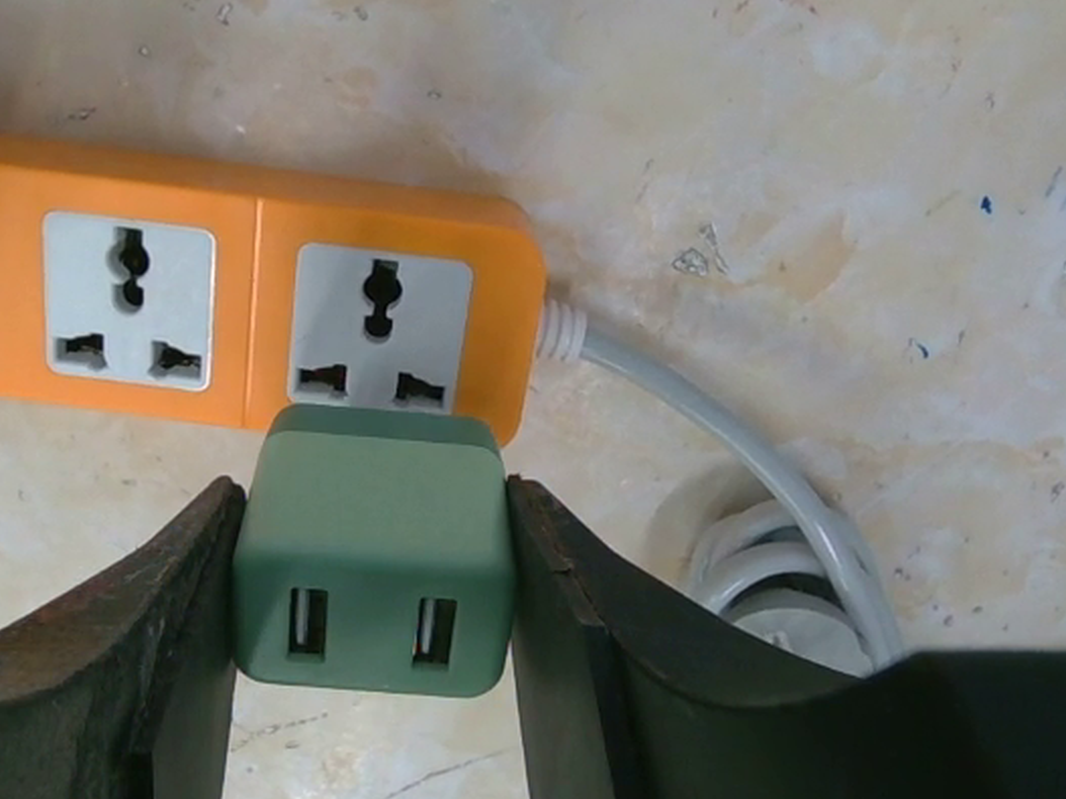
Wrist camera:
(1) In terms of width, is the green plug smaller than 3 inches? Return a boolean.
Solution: True
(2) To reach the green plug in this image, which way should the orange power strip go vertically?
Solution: down
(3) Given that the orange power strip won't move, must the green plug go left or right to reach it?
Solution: left
